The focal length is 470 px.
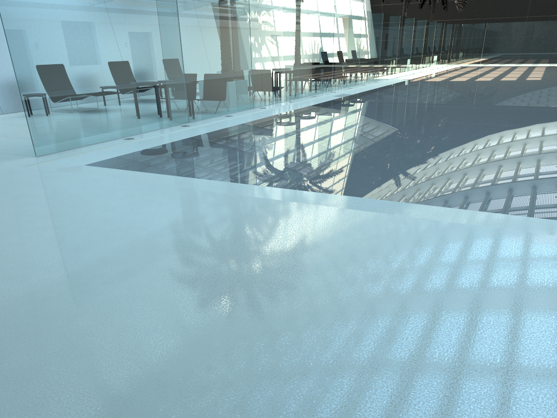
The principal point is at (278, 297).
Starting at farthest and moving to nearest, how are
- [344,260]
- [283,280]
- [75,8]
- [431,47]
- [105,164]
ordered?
[431,47]
[75,8]
[105,164]
[344,260]
[283,280]

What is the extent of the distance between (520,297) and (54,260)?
11.1ft

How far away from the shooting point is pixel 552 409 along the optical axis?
2.11 metres

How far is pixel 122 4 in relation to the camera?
27.2 feet

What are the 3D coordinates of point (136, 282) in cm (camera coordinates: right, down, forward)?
(-100, -11, 335)

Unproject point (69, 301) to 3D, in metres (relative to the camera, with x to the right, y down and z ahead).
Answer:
(-1.37, 0.03, 3.11)

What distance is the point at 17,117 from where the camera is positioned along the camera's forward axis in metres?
12.0

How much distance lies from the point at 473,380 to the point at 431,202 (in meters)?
3.17

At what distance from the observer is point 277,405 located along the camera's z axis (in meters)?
2.17

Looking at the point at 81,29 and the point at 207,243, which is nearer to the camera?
the point at 207,243

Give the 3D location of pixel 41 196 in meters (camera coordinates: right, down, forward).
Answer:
(-2.70, -1.15, 5.40)

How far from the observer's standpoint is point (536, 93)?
15.2 m

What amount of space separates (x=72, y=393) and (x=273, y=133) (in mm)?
7945

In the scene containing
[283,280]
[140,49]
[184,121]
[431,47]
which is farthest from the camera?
[431,47]

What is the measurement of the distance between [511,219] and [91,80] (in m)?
7.06

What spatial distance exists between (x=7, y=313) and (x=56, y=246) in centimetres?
115

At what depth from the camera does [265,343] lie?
8.62 feet

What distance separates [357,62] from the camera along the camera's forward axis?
61.7ft

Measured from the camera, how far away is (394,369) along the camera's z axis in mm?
2389

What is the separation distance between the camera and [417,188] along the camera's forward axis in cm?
556

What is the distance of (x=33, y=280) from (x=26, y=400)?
1.44m

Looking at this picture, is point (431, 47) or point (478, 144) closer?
point (478, 144)

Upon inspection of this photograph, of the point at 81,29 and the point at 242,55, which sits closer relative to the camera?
the point at 81,29
